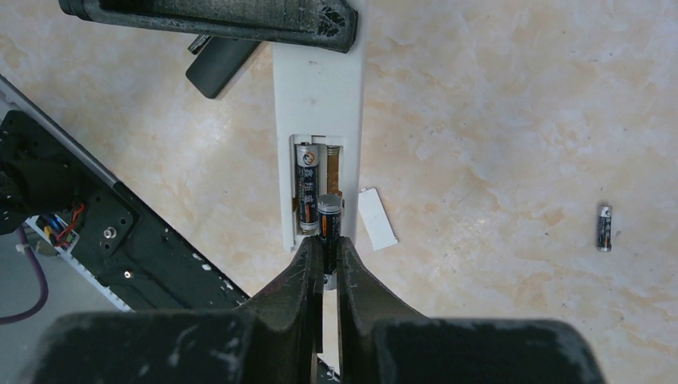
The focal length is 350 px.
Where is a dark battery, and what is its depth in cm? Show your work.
Pixel: (604, 240)
Opposite edges: (604, 205), (604, 251)
Apparent size = 251 - 205 = 46 px
Physical size ≈ 4.2 cm
Depth = focal length · physical size / apparent size = 350 · 4.2 / 46 = 32.0 cm
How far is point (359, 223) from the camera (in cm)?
35.6
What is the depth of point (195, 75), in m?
0.351
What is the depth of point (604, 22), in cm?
29.1
